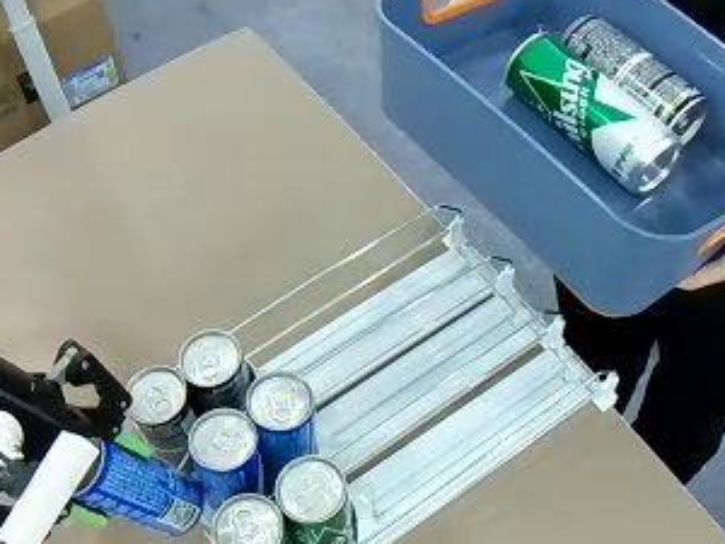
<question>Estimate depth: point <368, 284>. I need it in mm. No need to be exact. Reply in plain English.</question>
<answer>Depth: 875 mm.</answer>
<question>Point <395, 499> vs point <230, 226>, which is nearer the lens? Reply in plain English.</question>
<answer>Closer: point <395, 499></answer>
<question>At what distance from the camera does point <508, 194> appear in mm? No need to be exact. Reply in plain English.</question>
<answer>Approximately 581 mm.</answer>
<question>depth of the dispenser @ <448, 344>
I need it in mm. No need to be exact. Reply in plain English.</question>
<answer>It's about 826 mm away.</answer>
